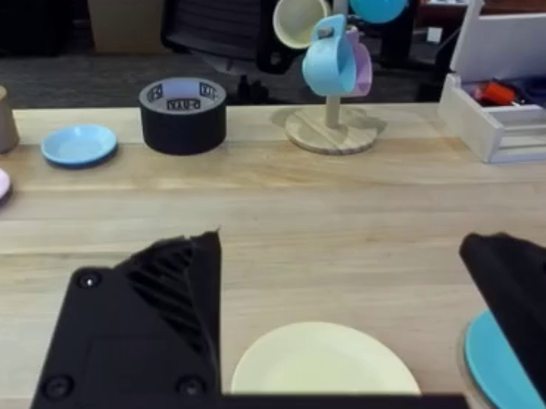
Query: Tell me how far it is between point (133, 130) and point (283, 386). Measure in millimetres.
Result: 370 mm
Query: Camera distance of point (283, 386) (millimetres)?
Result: 339 mm
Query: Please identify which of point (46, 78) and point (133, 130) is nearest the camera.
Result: point (133, 130)
